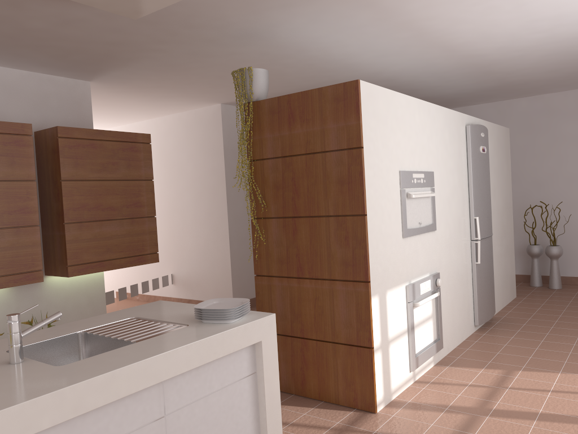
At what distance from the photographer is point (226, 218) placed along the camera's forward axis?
19.7 feet

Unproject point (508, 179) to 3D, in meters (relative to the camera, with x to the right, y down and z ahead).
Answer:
(2.53, -0.43, 5.79)

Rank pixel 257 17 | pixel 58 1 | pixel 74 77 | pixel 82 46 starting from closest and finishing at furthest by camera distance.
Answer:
pixel 58 1 < pixel 257 17 < pixel 82 46 < pixel 74 77

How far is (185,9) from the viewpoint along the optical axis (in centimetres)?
303

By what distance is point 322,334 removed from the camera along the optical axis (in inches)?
126

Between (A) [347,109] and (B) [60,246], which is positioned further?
(B) [60,246]

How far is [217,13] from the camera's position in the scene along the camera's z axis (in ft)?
10.2

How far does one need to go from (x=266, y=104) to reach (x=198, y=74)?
1461 millimetres

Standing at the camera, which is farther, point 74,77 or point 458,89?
point 458,89

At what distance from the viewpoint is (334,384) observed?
3.18 meters

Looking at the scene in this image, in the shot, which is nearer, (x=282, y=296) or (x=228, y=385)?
(x=228, y=385)

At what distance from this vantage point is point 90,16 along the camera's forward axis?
3039mm

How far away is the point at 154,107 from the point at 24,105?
195 cm

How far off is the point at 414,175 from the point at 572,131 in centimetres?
404

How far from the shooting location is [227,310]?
2.17m

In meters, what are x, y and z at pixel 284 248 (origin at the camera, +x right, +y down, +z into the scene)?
(-0.03, 0.21, 3.35)

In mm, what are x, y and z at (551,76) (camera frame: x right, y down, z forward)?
(2887, -1544, 5511)

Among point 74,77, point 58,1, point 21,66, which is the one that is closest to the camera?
point 58,1

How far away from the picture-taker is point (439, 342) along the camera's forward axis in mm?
3837

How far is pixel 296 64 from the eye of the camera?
440 centimetres

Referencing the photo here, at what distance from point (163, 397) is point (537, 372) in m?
2.83

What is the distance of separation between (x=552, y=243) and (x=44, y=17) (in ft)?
19.8

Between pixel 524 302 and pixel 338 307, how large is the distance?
3.51m
